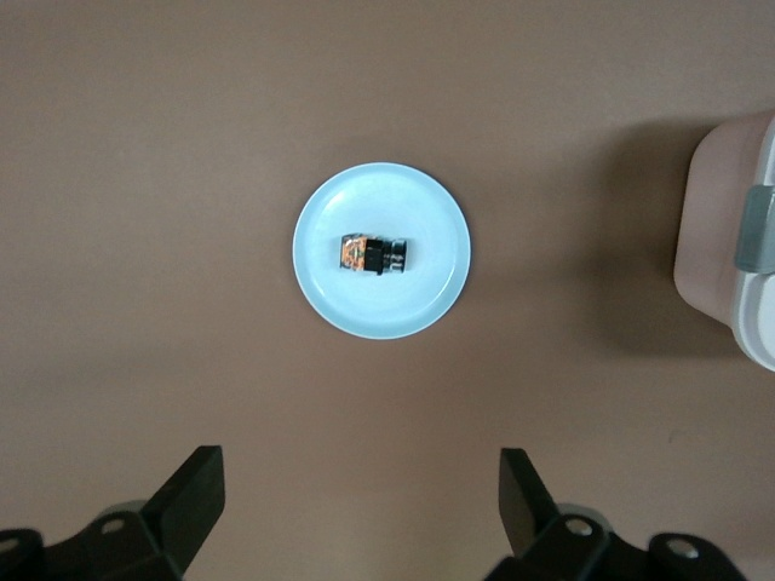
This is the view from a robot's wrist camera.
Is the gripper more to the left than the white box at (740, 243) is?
yes
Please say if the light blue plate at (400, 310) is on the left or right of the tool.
That's right.
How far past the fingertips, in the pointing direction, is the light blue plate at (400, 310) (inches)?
Around 14.0in forward.
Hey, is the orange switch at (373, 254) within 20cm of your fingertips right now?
no
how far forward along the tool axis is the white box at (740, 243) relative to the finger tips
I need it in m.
0.203m more.
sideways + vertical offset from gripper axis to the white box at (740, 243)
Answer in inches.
It's 11.0in right and 3.3in up.
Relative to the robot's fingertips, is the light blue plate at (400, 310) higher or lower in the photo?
The light blue plate at (400, 310) is higher in the photo.
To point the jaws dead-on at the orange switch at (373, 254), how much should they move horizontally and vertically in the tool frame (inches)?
You'd move 0.3in left and 3.0in up.
